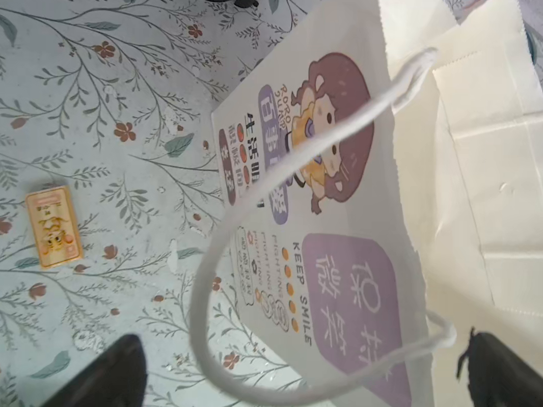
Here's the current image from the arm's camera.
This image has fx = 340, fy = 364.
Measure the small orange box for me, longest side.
approximately 5.8 centimeters
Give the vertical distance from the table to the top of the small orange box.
approximately 1.5 centimeters
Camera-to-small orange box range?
approximately 28.0 centimeters
